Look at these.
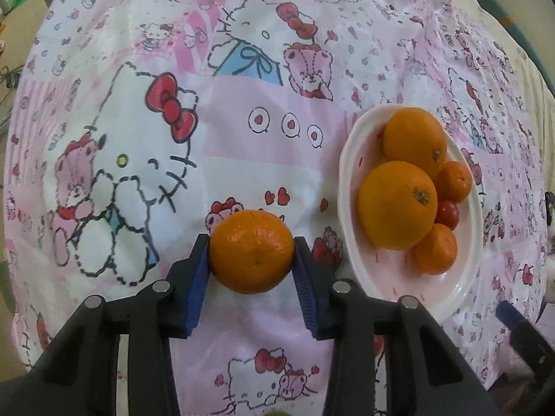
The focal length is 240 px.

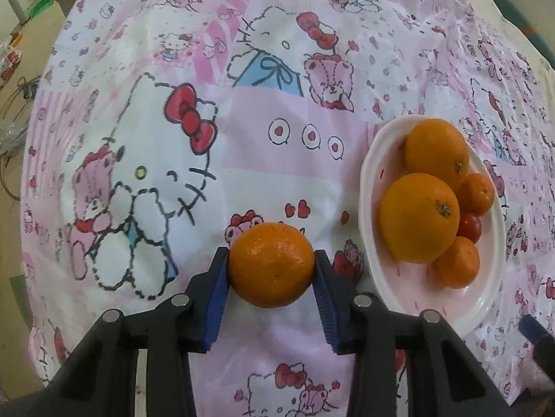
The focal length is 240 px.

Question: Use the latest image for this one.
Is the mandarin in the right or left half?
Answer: right

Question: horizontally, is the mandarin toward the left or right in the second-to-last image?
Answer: right

